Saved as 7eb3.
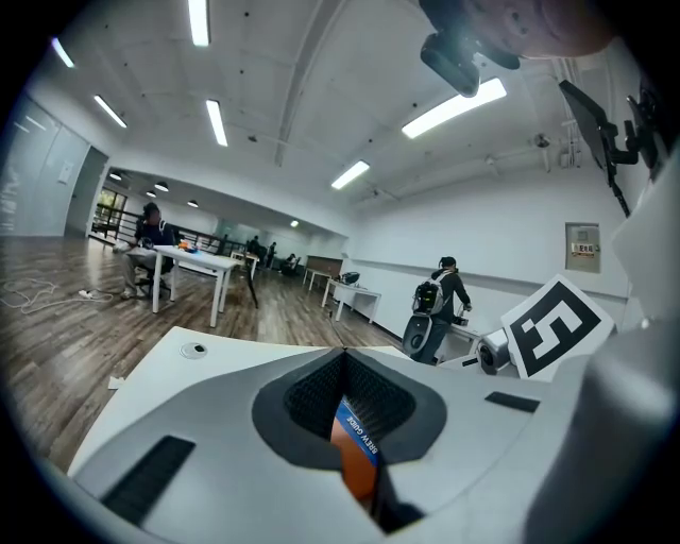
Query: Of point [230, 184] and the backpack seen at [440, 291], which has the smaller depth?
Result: The backpack seen at [440, 291].
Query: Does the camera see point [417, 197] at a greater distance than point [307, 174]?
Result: No.
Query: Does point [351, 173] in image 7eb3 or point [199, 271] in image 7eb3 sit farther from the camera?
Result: Point [199, 271] in image 7eb3.
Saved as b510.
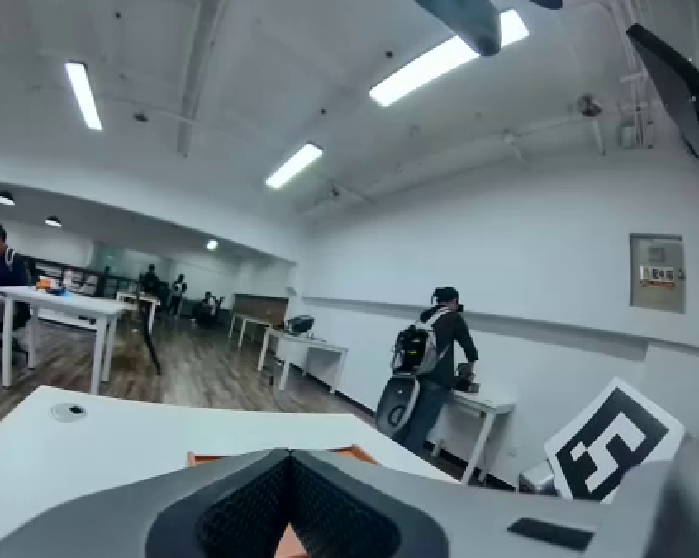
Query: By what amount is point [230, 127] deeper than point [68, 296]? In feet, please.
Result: 6.3 feet.
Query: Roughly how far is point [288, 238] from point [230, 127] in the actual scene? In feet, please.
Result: 7.7 feet.
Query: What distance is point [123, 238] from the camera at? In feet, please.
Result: 13.1 feet.
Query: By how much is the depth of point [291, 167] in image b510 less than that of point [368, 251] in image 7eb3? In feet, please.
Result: 4.3 feet.
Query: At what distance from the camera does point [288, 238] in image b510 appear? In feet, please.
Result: 16.3 feet.
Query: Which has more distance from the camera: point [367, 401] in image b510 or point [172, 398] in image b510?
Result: Point [367, 401] in image b510.
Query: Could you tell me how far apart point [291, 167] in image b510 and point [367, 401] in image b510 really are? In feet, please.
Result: 10.2 feet.
